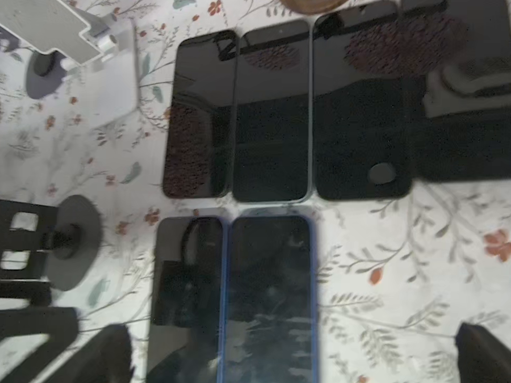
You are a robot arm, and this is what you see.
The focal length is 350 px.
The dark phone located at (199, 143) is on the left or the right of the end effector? left
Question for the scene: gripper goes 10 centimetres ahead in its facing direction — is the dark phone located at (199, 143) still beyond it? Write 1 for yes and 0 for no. 1
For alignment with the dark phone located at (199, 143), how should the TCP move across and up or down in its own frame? 8.3 centimetres left and 5.4 centimetres down
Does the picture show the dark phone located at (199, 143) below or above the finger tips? above
